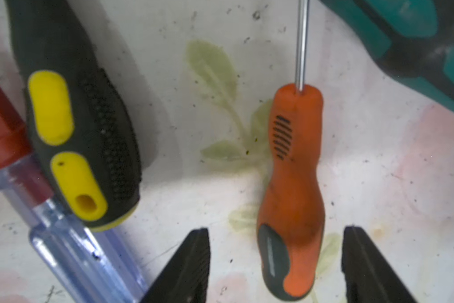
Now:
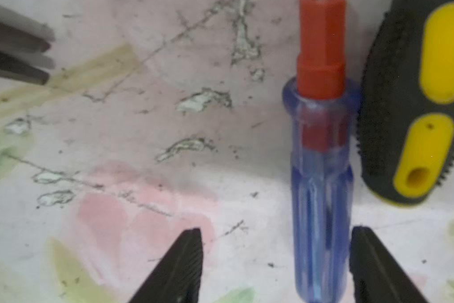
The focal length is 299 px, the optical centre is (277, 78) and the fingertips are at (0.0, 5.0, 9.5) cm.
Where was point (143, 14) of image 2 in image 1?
out of view
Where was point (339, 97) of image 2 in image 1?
[22, 158]
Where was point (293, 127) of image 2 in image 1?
[8, 195]
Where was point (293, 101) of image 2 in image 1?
out of view
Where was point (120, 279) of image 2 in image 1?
out of view
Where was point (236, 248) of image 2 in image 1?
out of view
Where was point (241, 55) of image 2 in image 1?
out of view
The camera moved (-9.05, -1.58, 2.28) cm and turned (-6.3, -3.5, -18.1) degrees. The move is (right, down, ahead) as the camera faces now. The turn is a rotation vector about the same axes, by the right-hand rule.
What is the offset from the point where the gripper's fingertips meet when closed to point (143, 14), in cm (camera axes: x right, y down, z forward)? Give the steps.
Same point in image 1: out of view, so can't triangulate
Depth ≈ 8.4 cm
Right of the camera = (x − centre x) × depth / focal length = (143 − 277) × 8.4 / 299 = -3.8 cm
Down from the camera = (y − centre y) × depth / focal length = (14 − 78) × 8.4 / 299 = -1.8 cm
Offset = (right, down, depth) − fingertips = (-3.8, -1.8, 8.4) − (0.0, 5.0, 9.5) = (-3.8, -6.8, -1.1) cm
Between the fingers? no
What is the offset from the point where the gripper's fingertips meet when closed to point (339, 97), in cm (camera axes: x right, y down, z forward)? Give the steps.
Same point in image 1: (22, 158)
Lens distortion: small
Corrected for the turn = (22, 158) rotated by (6.3, 3.5, 18.1) degrees = (47, 46)
Shift in x = 47 − 339 = -292 px
Pixels from centre = 47 − 277 = -230 px
Depth = (focal length × move right − pixels from centre × move ahead) / shift = (299 × (-9.05) − (-230) × 2.28) / (-292) = (-2705.95 − (-524.4)) / (-292) = -2181.55 / (-292) = 7.5 cm
Right of the camera = (x − centre x) × depth / focal length = (339 − 277) × 7.5 / 299 = 1.6 cm
Down from the camera = (y − centre y) × depth / focal length = (97 − 78) × 7.5 / 299 = 0.5 cm
Offset = (right, down, depth) − fingertips = (1.6, 0.5, 7.5) − (0.0, 5.0, 9.5) = (1.6, -4.5, -2.0) cm
Between the fingers? no
